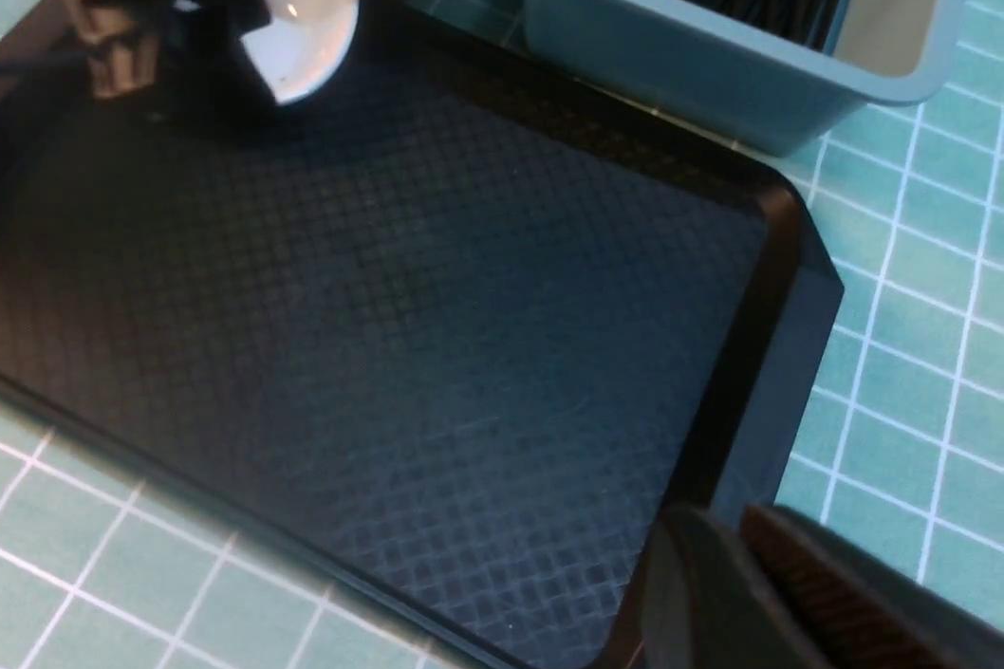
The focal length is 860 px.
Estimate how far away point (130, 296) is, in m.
0.42
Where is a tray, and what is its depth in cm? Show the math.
Location: (428, 309)
Opposite edges: (23, 79), (771, 498)
Span in the image = sqrt((771 - 23)^2 + (498 - 79)^2) = 857 px
Actual span: about 41.3 cm
Depth = focal length * actual span / span in the image = 860 * 41.3 / 857 = 41.4 cm
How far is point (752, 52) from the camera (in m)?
0.41
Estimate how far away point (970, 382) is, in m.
0.45
